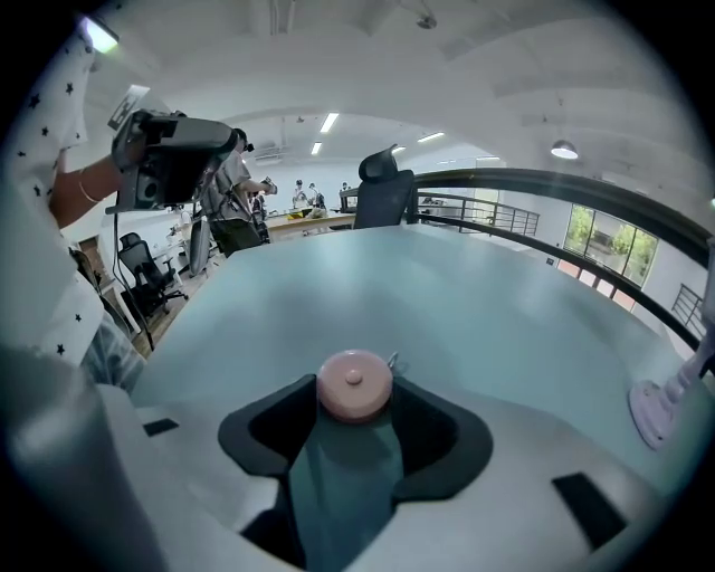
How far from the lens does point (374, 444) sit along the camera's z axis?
7.9 cm

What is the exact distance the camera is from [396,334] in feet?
0.534

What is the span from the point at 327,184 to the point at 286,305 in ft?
21.008

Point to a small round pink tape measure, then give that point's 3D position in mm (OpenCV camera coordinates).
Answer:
(353, 384), at (-2, 55, 92)

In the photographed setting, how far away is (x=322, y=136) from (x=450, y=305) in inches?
241.83

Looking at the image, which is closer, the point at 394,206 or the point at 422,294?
the point at 422,294

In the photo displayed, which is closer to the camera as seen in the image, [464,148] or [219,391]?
[219,391]

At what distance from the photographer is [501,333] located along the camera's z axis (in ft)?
0.479

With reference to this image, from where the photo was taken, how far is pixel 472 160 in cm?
346.7

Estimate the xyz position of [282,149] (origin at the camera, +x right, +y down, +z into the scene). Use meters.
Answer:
(-2.547, -4.871, 4.472)

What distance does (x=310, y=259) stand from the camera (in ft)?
1.223

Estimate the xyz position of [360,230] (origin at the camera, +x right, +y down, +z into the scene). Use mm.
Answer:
(14, -244, 651)

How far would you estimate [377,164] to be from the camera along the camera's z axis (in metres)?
0.797

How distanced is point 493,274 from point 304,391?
1.153 ft

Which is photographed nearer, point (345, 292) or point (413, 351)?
point (413, 351)

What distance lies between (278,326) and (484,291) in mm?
288

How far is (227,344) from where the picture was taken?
0.153 meters

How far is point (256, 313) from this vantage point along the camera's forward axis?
0.202 m
